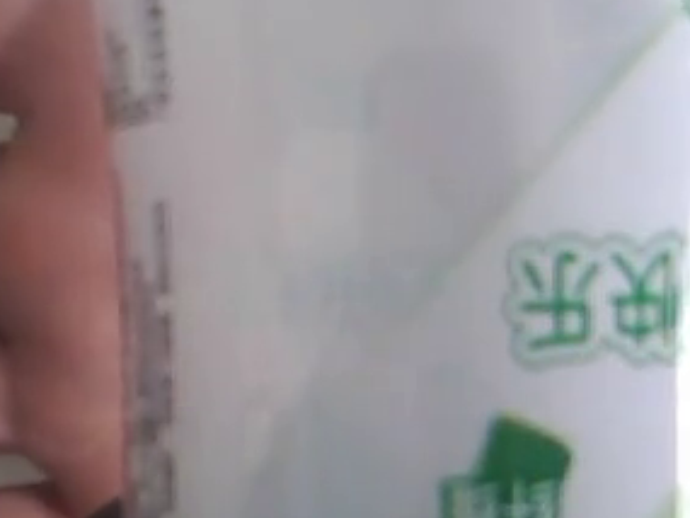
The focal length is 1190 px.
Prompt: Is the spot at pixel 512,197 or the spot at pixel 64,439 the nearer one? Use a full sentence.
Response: In this photo, of the spot at pixel 512,197 and the spot at pixel 64,439, the one closer to the camera is the spot at pixel 512,197.

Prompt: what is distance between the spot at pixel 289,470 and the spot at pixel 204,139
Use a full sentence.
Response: The estimated distance from the spot at pixel 204,139 to the spot at pixel 289,470 is 23 mm.

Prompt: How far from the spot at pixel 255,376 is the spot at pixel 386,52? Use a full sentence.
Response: The direct distance between the spot at pixel 386,52 and the spot at pixel 255,376 works out to 23 mm.

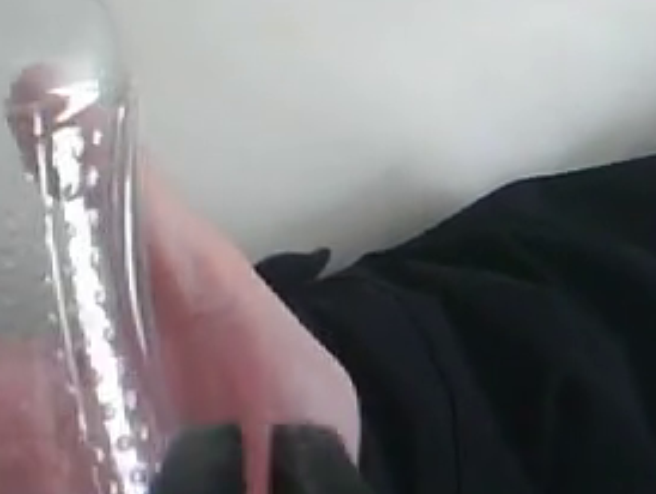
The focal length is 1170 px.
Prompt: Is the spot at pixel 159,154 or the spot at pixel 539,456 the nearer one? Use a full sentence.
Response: In this photo, of the spot at pixel 159,154 and the spot at pixel 539,456, the one closer to the camera is the spot at pixel 539,456.

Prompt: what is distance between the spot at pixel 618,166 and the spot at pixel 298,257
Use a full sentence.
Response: The estimated distance from the spot at pixel 298,257 to the spot at pixel 618,166 is 121 mm.

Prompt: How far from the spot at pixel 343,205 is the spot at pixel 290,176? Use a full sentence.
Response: The direct distance between the spot at pixel 290,176 and the spot at pixel 343,205 works out to 26 mm.

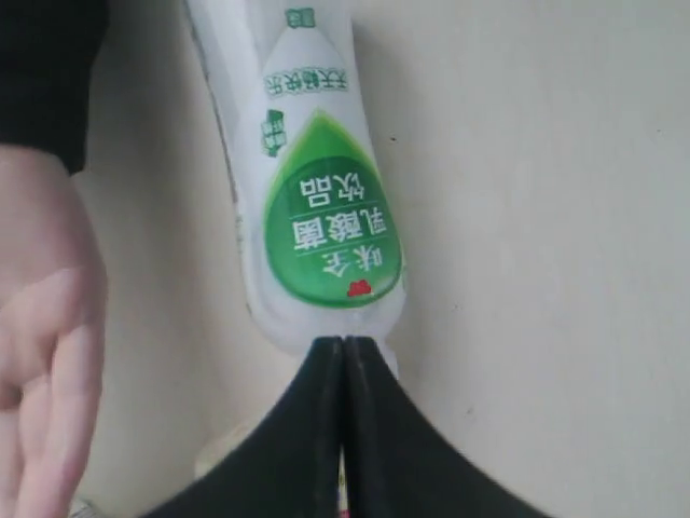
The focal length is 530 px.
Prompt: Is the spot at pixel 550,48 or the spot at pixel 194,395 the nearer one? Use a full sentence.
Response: In this photo, of the spot at pixel 550,48 and the spot at pixel 194,395, the one closer to the camera is the spot at pixel 550,48.

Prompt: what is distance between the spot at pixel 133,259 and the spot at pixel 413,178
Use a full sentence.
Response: The estimated distance from the spot at pixel 413,178 to the spot at pixel 133,259 is 144 mm.

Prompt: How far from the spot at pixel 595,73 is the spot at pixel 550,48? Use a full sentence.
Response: The direct distance between the spot at pixel 550,48 and the spot at pixel 595,73 works out to 21 mm.

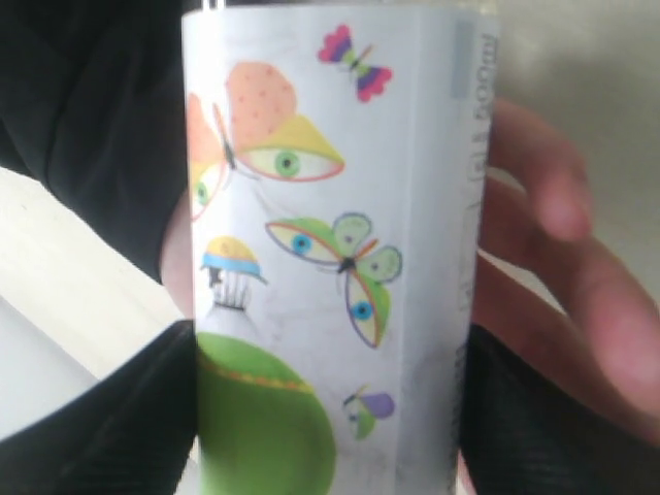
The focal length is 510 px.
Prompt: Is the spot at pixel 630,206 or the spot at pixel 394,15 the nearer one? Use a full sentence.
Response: In this photo, of the spot at pixel 630,206 and the spot at pixel 394,15, the one closer to the camera is the spot at pixel 394,15.

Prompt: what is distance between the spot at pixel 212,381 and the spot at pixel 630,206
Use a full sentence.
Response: The estimated distance from the spot at pixel 630,206 to the spot at pixel 212,381 is 141 mm.

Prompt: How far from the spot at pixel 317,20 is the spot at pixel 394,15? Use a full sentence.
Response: The direct distance between the spot at pixel 394,15 and the spot at pixel 317,20 works out to 11 mm.

